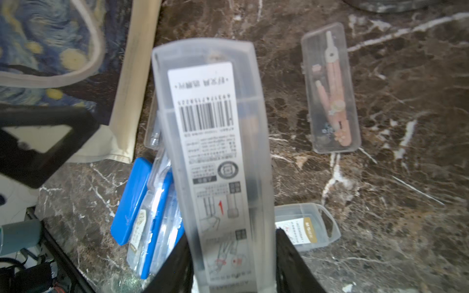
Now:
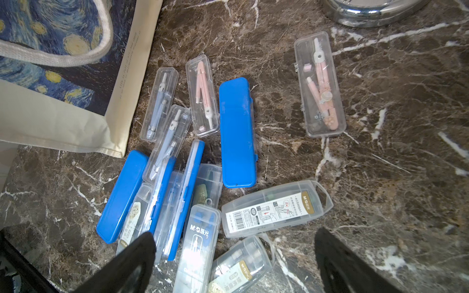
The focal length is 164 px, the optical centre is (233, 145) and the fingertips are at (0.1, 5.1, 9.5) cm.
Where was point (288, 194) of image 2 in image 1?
[289, 219]
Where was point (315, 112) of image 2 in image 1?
[323, 125]
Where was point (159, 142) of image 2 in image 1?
[161, 152]
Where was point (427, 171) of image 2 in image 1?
[467, 204]
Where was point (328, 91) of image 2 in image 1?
[340, 99]
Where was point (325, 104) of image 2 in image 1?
[336, 116]
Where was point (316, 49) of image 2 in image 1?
[328, 45]
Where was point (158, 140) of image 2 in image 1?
[161, 148]
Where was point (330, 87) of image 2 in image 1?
[344, 93]
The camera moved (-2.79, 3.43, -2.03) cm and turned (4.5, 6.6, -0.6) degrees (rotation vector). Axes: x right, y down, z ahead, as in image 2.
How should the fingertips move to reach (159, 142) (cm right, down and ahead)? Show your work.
Same point in image 1: (161, 152)
Lens distortion: small
Without the rotation = (161, 152) rotated by (-4.5, -6.6, 0.6) degrees = (136, 165)
Parallax in x = 136 - 159 = -23 px
Pixels from centre = 136 - 233 = -97 px
Depth = (focal length · move right - pixels from centre · move ahead) / parallax = (164 · (-2.79) - (-97) · (-2.03)) / (-23) = (-457.56 - 196.91) / (-23) = -654.47 / (-23) = 28.5 cm
Right of the camera = (x - centre x) · depth / focal length = (159 - 233) · 28.5 / 164 = -12.9 cm
Down from the camera = (y - centre y) · depth / focal length = (142 - 145) · 28.5 / 164 = -0.5 cm
Offset = (right, down, depth) - fingertips = (-12.9, -0.5, 28.5) - (0.1, 5.1, 9.5) = (-13.0, -5.6, 19.0) cm
Between the fingers? no
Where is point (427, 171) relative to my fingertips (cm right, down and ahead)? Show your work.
Same point in image 1: (467, 204)
Lens distortion: small
Without the rotation = (467, 204) rotated by (-4.5, -6.6, 0.6) degrees = (422, 212)
Parallax in y = 212 - 171 = 41 px
Pixels from centre = 212 - 145 = 67 px
Depth = (focal length · move down - pixels from centre · move ahead) / parallax = (164 · 3.43 - 67 · (-2.03)) / 41 = (562.52 - (-136.01)) / 41 = 698.53 / 41 = 17.0 cm
Right of the camera ≈ 20.1 cm
Down from the camera ≈ 2.5 cm
Offset = (right, down, depth) - fingertips = (20.1, 2.5, 17.0) - (0.1, 5.1, 9.5) = (20.0, -2.6, 7.5) cm
Between the fingers? no
